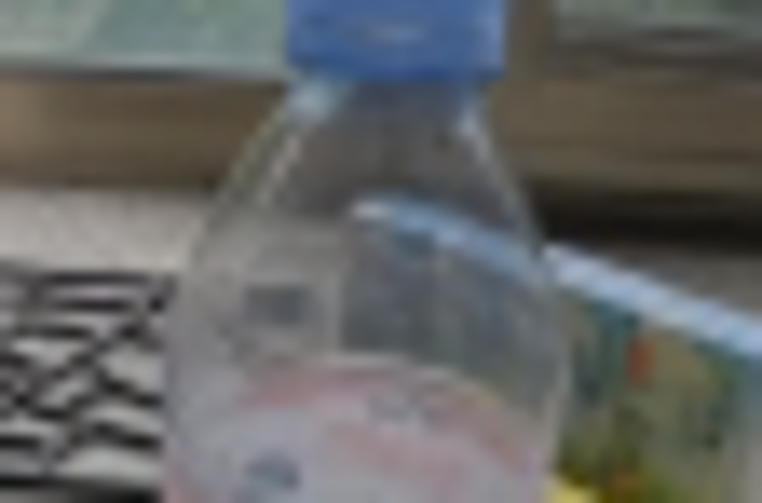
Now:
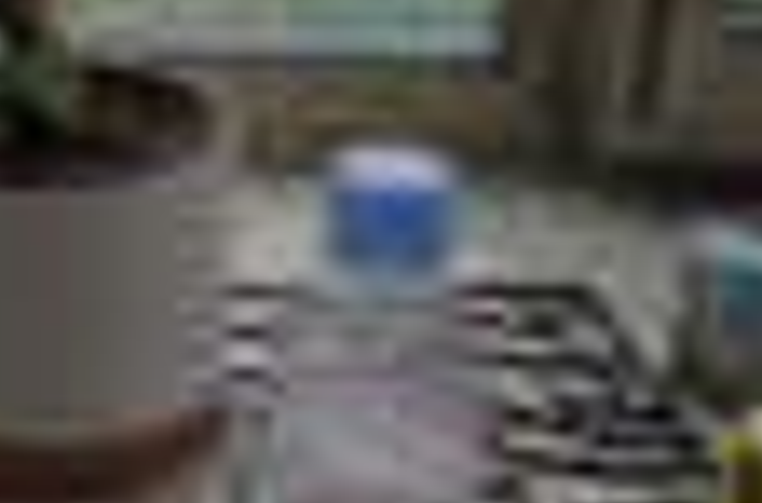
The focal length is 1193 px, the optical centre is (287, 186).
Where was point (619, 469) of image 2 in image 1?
hidden
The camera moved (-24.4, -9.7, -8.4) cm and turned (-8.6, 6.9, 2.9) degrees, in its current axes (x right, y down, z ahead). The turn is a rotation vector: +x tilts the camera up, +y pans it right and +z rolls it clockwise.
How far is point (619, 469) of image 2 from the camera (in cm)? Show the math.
In image 1: hidden, so can't triangulate
Estimated depth: about 54.2 cm
